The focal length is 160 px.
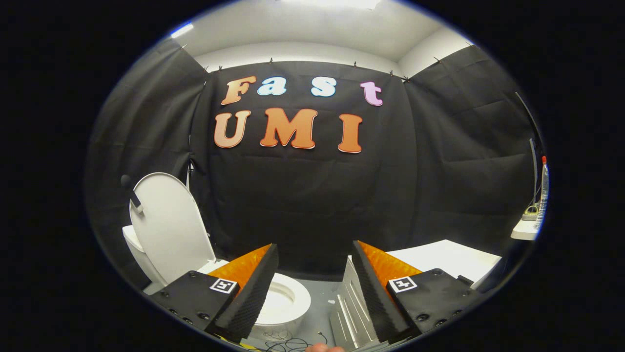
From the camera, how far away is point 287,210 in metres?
1.105

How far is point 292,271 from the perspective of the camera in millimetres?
1154

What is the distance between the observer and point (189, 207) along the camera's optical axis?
535mm

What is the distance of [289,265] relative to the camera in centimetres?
115.0

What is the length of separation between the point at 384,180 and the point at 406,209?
0.322 meters

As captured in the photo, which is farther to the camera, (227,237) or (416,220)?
(227,237)

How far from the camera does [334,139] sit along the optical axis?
1072 mm

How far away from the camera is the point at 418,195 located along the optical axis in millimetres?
1031

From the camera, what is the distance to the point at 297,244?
44.39 inches

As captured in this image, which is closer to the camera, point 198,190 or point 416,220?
point 416,220

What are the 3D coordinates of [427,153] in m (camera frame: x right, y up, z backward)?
(0.815, 0.243, -0.958)

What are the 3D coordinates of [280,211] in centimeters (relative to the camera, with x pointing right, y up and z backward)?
(-26.2, -23.7, -110.8)

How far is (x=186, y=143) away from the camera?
1.012m

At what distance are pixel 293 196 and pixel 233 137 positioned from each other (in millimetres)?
707

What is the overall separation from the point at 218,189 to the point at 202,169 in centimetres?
26.4

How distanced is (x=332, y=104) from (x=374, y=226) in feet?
3.576
